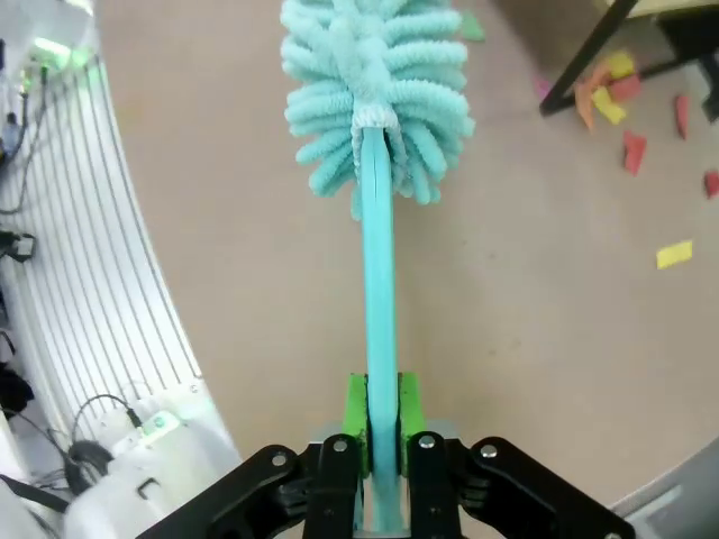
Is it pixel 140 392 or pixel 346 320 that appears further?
pixel 140 392

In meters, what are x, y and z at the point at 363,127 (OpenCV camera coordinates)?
(0.005, -0.047, 0.120)

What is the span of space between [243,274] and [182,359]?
26.2 centimetres

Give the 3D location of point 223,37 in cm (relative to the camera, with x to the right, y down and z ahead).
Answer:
(-13.4, -26.1, 37.3)

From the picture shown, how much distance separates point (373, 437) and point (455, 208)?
247mm

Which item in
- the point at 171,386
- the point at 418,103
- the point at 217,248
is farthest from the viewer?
the point at 171,386

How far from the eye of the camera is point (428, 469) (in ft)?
0.308

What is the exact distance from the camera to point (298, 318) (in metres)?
0.370

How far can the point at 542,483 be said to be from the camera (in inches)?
3.31

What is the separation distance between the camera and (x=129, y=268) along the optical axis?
1.890ft

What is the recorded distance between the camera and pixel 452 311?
1.094 ft

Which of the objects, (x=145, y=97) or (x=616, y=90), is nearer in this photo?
(x=616, y=90)

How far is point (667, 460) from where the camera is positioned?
28.2 cm

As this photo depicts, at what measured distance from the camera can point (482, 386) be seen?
0.330 meters

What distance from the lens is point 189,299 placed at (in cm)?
39.7

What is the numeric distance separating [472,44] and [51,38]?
75.6 cm

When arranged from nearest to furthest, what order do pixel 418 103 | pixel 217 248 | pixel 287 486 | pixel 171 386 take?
1. pixel 287 486
2. pixel 418 103
3. pixel 217 248
4. pixel 171 386

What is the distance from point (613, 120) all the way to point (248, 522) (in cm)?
37.7

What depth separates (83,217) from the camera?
59.5 cm

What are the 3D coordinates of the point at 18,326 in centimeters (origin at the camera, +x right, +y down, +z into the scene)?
(-67.7, 9.2, 64.6)

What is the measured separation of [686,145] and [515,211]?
7.44 inches

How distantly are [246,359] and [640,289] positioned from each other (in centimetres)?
36.9
